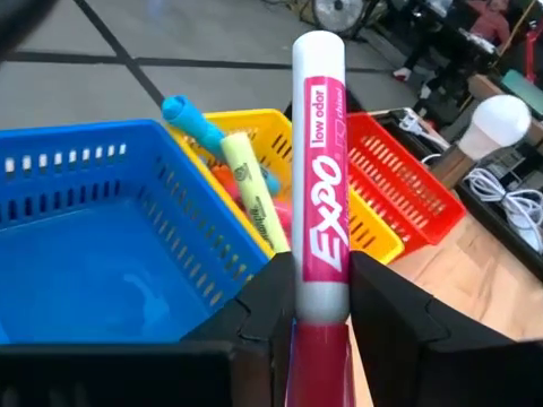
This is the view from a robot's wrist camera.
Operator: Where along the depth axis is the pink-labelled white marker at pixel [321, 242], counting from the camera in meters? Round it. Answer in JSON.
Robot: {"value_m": 0.10}
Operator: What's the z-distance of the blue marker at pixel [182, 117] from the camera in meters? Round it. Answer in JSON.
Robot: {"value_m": 0.22}
